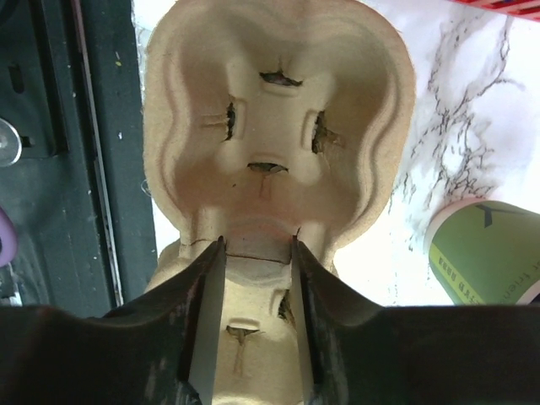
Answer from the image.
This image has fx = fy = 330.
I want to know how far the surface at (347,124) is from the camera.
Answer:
about 14.2 cm
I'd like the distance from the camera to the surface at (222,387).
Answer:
about 18.3 cm
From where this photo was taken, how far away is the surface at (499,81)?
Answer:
about 19.5 cm
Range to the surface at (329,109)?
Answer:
about 15.3 cm
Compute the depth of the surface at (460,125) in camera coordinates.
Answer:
about 20.3 cm
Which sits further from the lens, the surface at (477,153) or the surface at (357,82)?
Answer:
the surface at (477,153)
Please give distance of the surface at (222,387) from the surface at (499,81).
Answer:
about 24.0 cm
